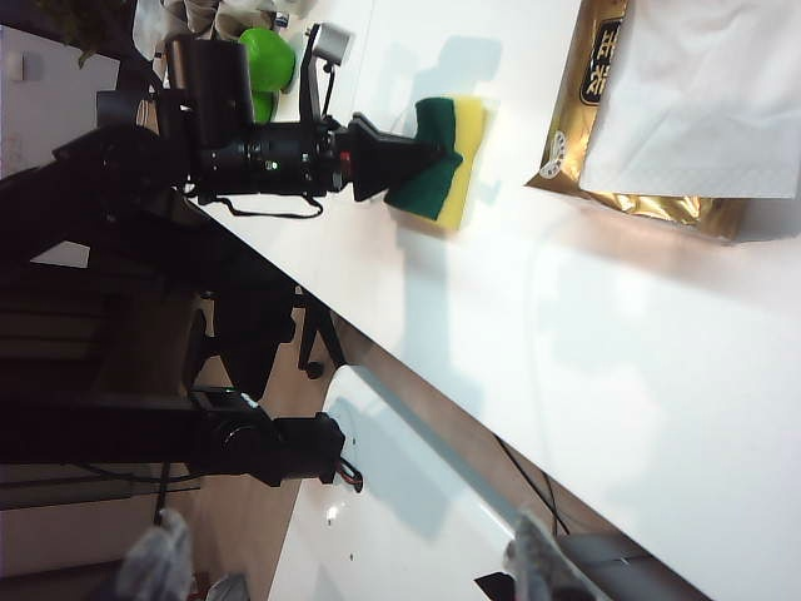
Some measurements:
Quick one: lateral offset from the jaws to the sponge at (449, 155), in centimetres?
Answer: Just about 3.5 centimetres to the right.
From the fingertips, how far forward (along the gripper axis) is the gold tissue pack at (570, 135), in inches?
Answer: 8.9 inches forward.
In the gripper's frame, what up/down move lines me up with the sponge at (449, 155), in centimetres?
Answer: Shift 6.0 centimetres down.
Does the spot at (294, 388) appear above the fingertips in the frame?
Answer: Yes.
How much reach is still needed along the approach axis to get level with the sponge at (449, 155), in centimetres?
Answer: About 38.9 centimetres, forward only.
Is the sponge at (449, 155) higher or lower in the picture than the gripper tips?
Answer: In the picture, the sponge at (449, 155) appears higher than the gripper tips.
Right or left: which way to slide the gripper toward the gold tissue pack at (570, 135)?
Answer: Right, no doubt.
